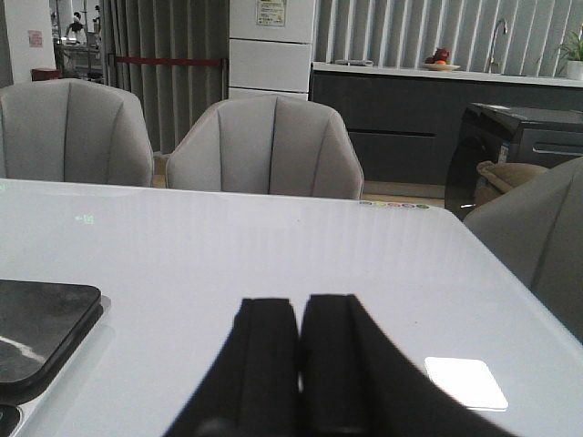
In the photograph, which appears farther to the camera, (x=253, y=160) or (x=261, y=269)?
(x=253, y=160)

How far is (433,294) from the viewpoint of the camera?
557mm

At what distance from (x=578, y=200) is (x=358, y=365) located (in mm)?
760

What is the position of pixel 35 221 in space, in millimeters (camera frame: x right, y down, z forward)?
(-389, 21, 693)

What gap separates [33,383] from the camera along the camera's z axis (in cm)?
32.8

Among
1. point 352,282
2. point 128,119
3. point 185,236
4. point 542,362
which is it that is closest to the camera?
point 542,362

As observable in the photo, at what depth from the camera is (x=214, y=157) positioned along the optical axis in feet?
3.711

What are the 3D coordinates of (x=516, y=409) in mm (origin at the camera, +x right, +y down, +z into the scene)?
(193, 170, 382)

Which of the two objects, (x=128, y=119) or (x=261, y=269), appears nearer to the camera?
(x=261, y=269)

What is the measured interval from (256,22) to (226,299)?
281.6cm

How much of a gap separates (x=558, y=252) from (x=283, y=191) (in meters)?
0.630

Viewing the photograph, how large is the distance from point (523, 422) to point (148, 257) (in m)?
0.459

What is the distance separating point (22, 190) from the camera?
825mm

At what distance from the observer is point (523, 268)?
29.96 inches

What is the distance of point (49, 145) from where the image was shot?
1.143m

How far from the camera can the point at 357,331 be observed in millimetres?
102

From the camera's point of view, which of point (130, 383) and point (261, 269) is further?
point (261, 269)

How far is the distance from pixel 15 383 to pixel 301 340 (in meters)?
0.306

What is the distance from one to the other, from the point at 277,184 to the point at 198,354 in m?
0.771

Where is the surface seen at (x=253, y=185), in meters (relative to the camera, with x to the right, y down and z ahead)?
(-0.092, -0.059, 1.165)

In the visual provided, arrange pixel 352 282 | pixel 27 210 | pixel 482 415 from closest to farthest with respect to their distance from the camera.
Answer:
1. pixel 482 415
2. pixel 352 282
3. pixel 27 210

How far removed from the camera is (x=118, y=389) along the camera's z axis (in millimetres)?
372

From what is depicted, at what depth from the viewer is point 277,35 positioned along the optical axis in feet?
9.827
